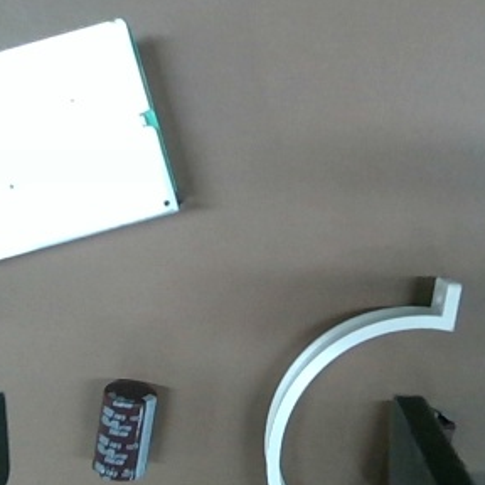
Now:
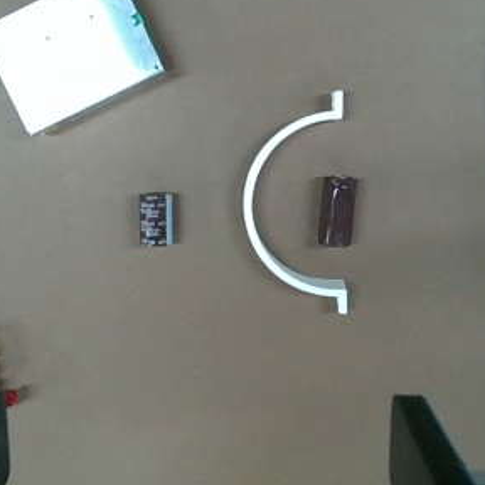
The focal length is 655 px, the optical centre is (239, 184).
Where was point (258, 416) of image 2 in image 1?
out of view
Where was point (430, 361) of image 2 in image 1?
out of view
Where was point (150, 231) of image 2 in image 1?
[112, 456]
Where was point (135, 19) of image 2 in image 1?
[146, 118]
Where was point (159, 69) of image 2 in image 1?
[170, 207]
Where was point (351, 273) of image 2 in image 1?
out of view
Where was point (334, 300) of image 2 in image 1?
out of view
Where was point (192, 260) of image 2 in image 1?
out of view
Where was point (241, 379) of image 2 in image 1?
out of view
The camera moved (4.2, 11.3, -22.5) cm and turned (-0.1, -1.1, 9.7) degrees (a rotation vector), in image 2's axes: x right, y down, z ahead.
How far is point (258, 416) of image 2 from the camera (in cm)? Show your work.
In image 1: out of view, so can't triangulate
Depth ≈ 62.2 cm
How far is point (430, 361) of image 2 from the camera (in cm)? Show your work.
In image 1: out of view, so can't triangulate
Depth ≈ 61.6 cm
